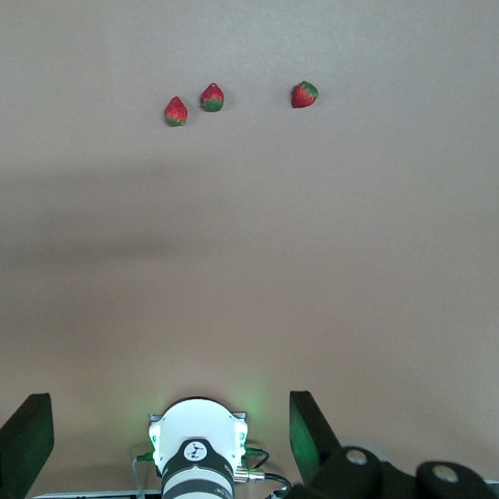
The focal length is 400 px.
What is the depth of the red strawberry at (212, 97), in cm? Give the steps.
True size ≈ 3.7 cm
Edges: (212, 83), (212, 111)
Size in the image = 111 - 83 = 28 px
Distance = focal length * true size / size in the image = 400 * 3.7 / 28 = 52.9 cm
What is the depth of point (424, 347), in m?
0.71
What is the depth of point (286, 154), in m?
0.60
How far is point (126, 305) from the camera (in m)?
0.69
